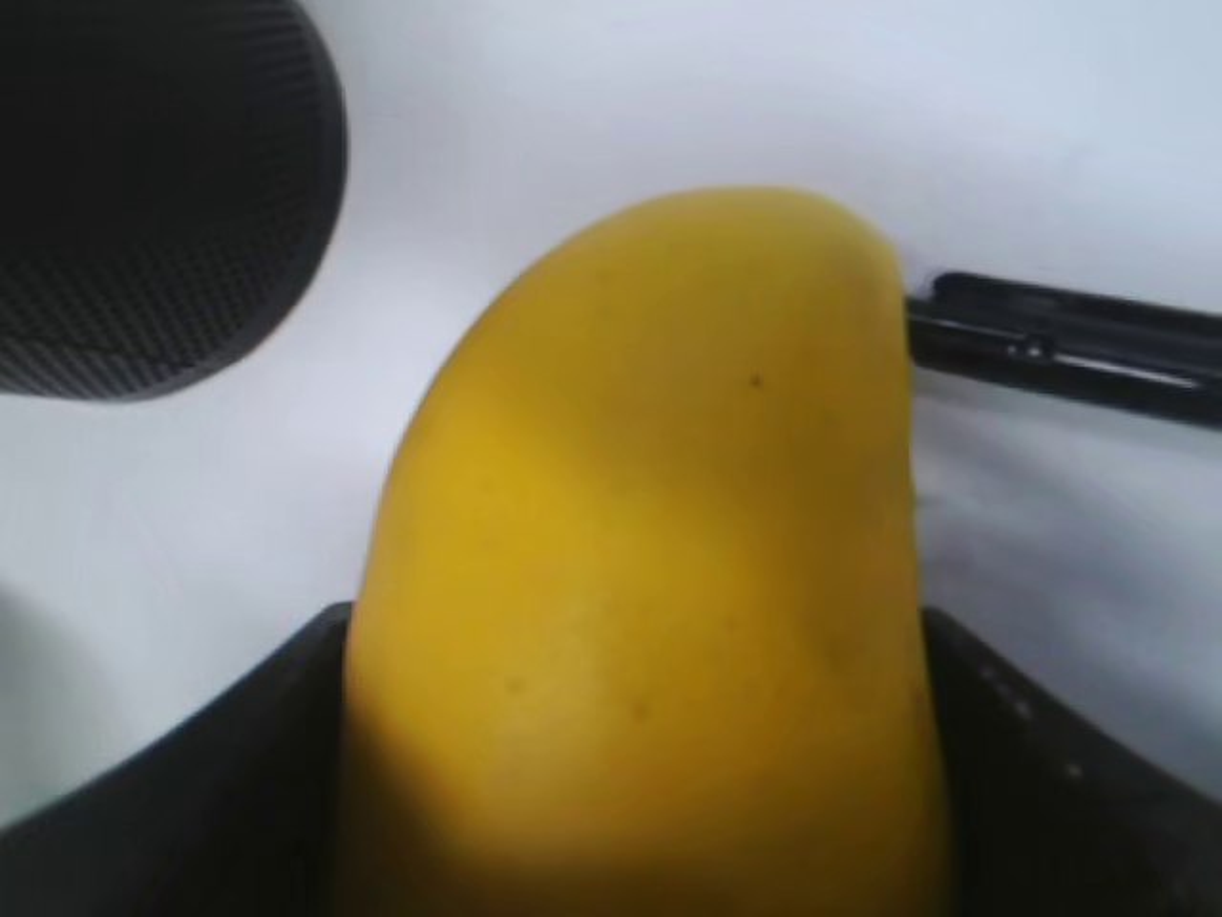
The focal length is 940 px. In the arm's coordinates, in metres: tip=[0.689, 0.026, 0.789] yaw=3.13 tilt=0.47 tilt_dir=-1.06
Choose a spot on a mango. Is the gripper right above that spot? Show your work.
Mango: at (650, 554)
Where the gripper would land: (632, 702)
Error right in the picture: about 0.012 m
Error up in the picture: about 0.023 m
Picture right, in the arm's axes = (cos(yaw), sin(yaw)) = (cos(3.13), sin(3.13)) = (-1.000, 0.012)
Picture up, in the arm's axes = (-sin(yaw), cos(yaw)) = (-0.012, -1.000)
Move = error right * picture right + error up * picture up = 0.012 * (-1.000, 0.012) + 0.023 * (-0.012, -1.000) = (-0.012, -0.023) m
New position = tip + move = (0.689, 0.026) + (-0.012, -0.023) = (0.677, 0.003) m
Distance to move = sqrt((-0.012)^2 + (-0.023)^2) = 0.026 m
Lined up (within 0.02 m)? 0.026 >= 0.02, so no
